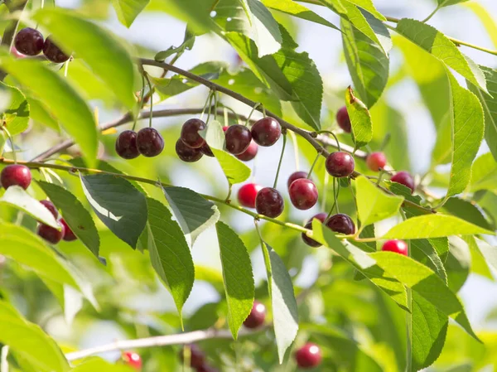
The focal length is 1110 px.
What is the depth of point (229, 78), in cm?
81.4
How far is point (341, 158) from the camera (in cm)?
64.9
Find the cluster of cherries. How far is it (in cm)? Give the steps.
Location: (38, 45)
Opposite edges: (16, 36), (68, 59)
Size in the image = sqrt((68 - 16)**2 + (59 - 36)**2) = 57 px
True size ~ 3.6 cm
Depth = focal length * true size / size in the image = 1110 * 3.6 / 57 = 70.1 cm
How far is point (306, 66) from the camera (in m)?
0.725
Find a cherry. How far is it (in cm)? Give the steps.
Location: (310, 227)
Opposite edges: (307, 244), (320, 213)
Size in the image = sqrt((320 - 307)**2 + (244 - 213)**2) = 34 px
True size ~ 2.0 cm
Depth = focal length * true size / size in the image = 1110 * 2.0 / 34 = 65.3 cm
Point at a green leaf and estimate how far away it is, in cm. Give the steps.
Location: (170, 253)
Opposite edges: (153, 200), (181, 321)
Size in the image = sqrt((181 - 153)**2 + (321 - 200)**2) = 124 px
True size ~ 7.5 cm
Depth = focal length * true size / size in the image = 1110 * 7.5 / 124 = 67.1 cm
